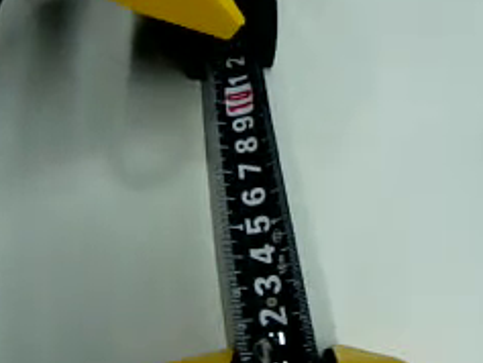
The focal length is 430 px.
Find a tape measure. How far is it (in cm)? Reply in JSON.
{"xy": [263, 284], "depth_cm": 12.2}
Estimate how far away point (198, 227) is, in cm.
15.1
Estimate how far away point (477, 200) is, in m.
0.150
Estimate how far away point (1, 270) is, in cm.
14.5
